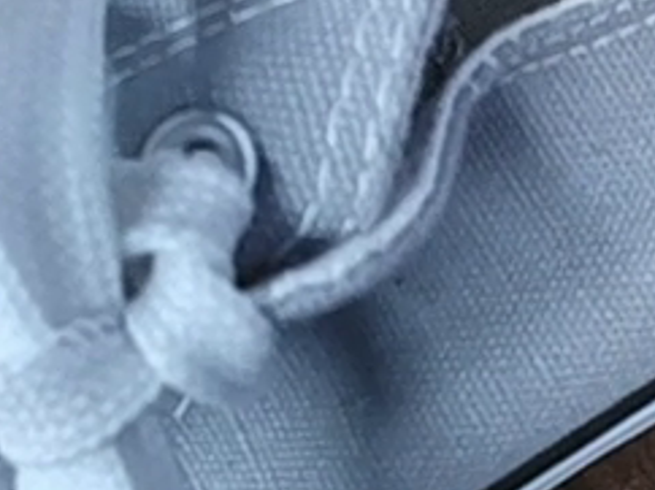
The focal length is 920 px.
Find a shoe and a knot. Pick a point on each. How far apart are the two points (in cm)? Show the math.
Shoe: pixel (323, 198), depth ≈ 6.7 cm
Knot: pixel (190, 334), depth ≈ 6.2 cm
Difference across the image ≈ 1.4 cm
Depth difference = 6.7 − 6.2 = 0.5 cm
Total distance = √(difference across the image² + depth difference²) = √(1.4² + 0.5²) = 1.5 cm
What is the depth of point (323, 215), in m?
0.067
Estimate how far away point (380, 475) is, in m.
0.090
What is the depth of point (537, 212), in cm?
8.3
